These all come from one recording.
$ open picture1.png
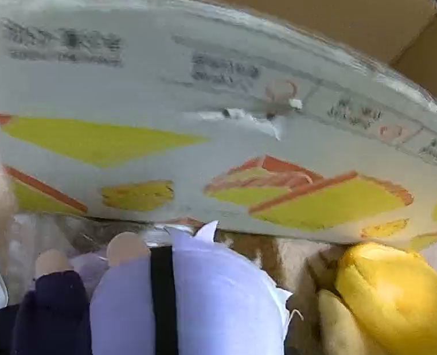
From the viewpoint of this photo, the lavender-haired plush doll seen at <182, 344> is 81 millimeters away.
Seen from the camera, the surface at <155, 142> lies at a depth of 101 millimeters.
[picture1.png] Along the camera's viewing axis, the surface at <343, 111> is 91 millimeters out.
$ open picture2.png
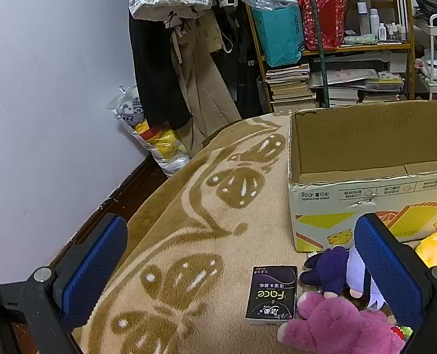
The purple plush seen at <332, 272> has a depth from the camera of 232 millimeters.
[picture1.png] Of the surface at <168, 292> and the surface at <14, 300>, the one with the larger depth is the surface at <14, 300>.
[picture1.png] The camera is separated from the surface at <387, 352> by 129 millimeters.
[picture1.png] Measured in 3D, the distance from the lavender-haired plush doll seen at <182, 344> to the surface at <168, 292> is 15 millimeters.
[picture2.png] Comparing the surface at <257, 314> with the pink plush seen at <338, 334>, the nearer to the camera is the pink plush seen at <338, 334>.
